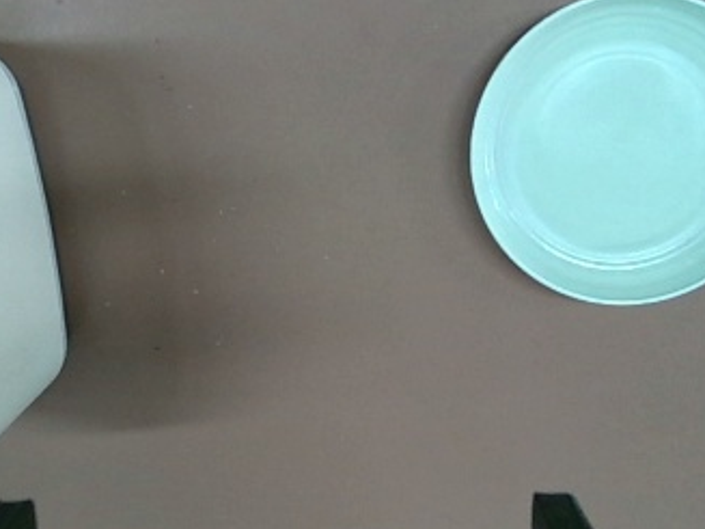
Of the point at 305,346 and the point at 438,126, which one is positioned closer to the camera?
the point at 438,126

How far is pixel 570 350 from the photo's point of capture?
580 millimetres

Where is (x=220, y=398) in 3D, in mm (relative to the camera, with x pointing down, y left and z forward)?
(94, 94, 605)

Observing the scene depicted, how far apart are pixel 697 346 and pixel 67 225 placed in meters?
0.44

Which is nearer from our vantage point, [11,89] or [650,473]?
[11,89]

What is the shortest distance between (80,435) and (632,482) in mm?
399

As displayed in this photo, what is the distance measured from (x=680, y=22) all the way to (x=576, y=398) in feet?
0.85

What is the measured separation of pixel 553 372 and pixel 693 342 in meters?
0.10

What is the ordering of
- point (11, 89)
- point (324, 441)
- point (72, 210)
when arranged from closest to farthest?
point (11, 89)
point (72, 210)
point (324, 441)

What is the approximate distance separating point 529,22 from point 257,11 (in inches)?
6.83

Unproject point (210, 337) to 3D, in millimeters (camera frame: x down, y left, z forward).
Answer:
(51, 100, 592)

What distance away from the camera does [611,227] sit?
54.6 centimetres

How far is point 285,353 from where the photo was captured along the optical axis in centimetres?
59.2

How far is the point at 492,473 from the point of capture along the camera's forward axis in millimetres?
609

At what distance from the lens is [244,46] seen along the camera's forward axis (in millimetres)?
534

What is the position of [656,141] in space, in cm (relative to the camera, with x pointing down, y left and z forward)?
(-7.9, -19.4, 53.0)

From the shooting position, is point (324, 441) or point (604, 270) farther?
point (324, 441)

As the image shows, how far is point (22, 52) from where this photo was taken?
1.780 feet

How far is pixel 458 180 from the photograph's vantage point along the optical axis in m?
0.55

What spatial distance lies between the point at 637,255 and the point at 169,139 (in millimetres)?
319

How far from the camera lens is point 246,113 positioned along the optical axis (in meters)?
0.55

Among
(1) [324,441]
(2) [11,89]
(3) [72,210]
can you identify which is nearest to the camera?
(2) [11,89]

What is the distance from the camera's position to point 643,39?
1.676 feet
